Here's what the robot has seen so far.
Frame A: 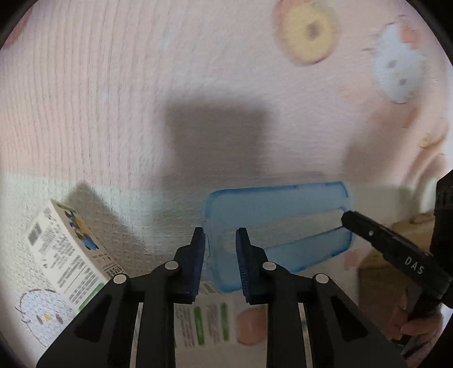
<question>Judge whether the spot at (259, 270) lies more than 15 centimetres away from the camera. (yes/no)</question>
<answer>no</answer>
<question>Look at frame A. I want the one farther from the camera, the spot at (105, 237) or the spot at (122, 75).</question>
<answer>the spot at (105, 237)</answer>
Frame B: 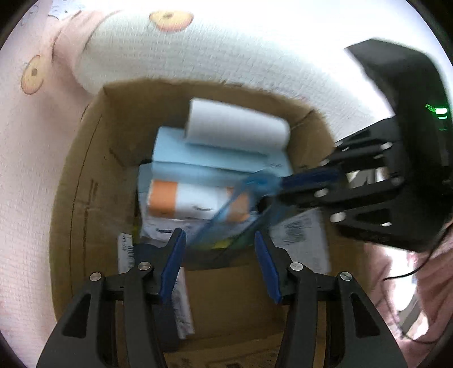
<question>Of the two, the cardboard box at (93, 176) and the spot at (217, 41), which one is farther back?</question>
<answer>the spot at (217, 41)</answer>
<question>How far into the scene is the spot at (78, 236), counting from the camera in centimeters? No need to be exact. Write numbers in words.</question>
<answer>nine centimetres</answer>
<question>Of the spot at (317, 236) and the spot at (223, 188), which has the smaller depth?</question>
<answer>the spot at (317, 236)</answer>
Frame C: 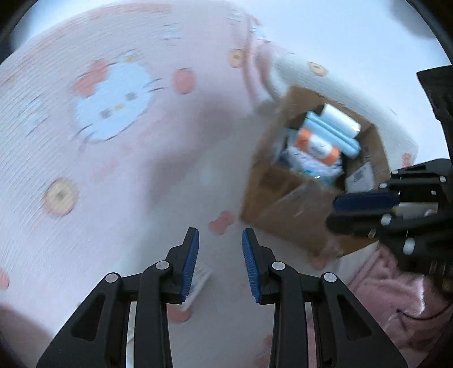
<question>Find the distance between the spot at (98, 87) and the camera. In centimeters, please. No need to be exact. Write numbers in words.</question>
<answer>twenty centimetres</answer>
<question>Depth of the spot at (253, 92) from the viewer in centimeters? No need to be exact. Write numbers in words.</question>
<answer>fifty-two centimetres</answer>
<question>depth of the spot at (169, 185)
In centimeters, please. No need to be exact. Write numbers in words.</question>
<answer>thirty-nine centimetres</answer>
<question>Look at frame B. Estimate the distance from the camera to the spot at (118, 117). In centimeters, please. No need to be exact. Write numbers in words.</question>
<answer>fifteen centimetres</answer>
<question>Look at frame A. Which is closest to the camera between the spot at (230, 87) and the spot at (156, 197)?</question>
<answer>the spot at (230, 87)</answer>
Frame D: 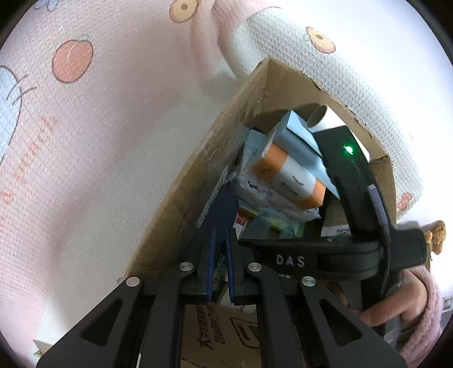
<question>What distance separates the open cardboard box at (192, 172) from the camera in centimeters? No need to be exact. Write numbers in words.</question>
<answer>eleven centimetres</answer>
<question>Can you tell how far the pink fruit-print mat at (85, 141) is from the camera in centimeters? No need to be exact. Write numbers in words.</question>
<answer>nineteen centimetres</answer>
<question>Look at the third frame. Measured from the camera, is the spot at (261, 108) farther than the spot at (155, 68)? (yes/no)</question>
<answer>yes</answer>
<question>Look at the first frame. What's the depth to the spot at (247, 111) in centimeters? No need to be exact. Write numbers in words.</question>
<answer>sixteen centimetres</answer>
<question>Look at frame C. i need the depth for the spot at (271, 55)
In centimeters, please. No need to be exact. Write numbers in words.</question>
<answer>forty centimetres</answer>
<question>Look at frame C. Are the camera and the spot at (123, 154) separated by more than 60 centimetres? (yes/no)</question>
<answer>no</answer>
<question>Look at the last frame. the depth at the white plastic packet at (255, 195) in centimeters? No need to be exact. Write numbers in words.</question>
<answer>twenty-five centimetres</answer>
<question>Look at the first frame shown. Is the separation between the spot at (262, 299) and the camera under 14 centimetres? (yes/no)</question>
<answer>yes</answer>
